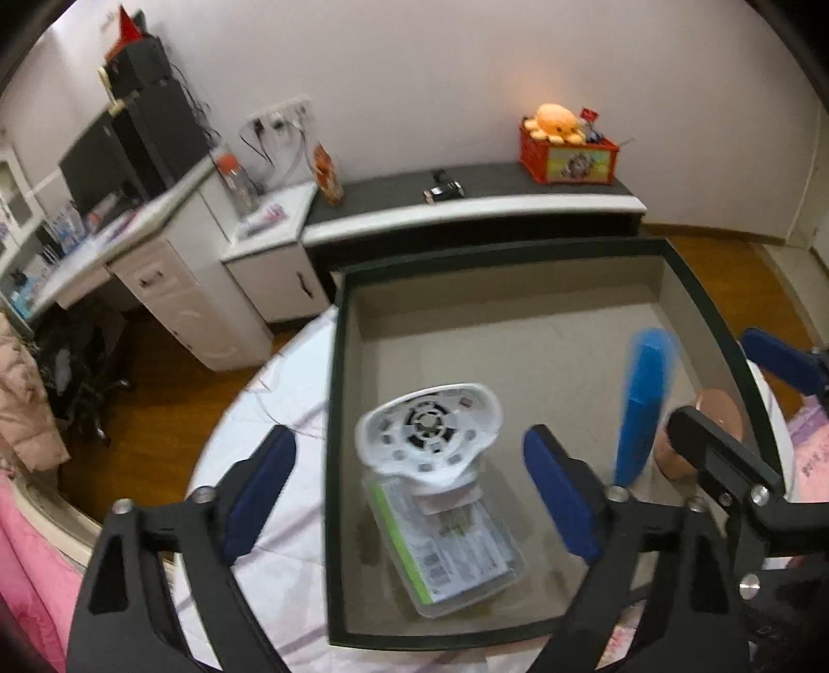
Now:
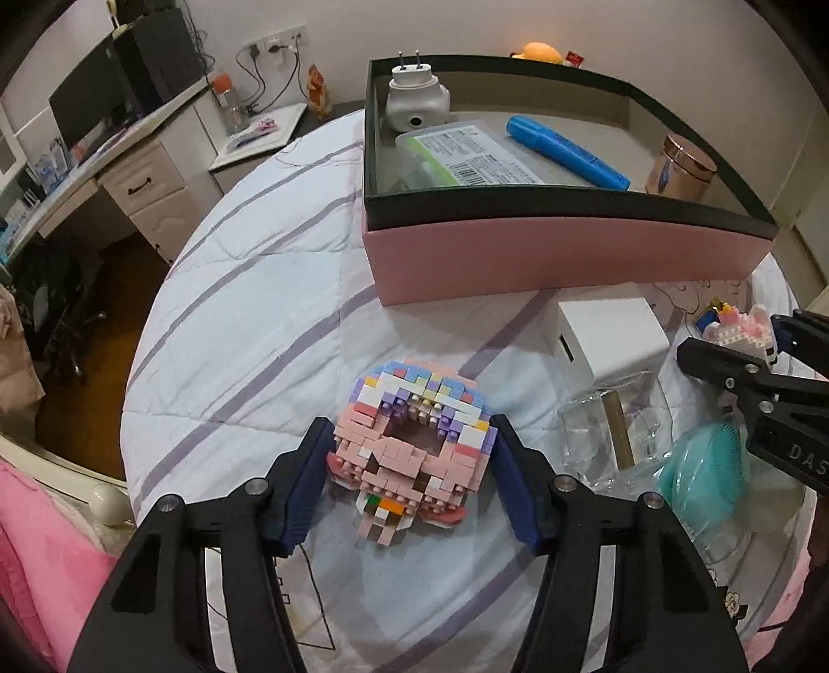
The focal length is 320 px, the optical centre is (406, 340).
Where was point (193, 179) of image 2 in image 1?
[205, 272]
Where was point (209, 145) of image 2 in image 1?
[219, 232]
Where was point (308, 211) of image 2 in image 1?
[294, 508]
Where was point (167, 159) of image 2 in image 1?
[176, 256]
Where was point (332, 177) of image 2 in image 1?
[313, 458]
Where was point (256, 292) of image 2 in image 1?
[265, 587]
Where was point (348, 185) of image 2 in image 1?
hidden
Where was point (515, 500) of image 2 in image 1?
on the gripper
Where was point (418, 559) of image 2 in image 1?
out of view
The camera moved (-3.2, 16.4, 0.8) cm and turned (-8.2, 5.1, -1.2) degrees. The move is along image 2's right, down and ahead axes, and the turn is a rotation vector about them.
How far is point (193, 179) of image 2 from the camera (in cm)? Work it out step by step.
Same point in image 1: (205, 272)
Lens distortion: too large to triangulate
Estimated depth ≈ 73.0 cm
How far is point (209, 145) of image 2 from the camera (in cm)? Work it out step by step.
Same point in image 1: (219, 232)
Lens distortion: too large to triangulate
Estimated depth ≈ 78.2 cm
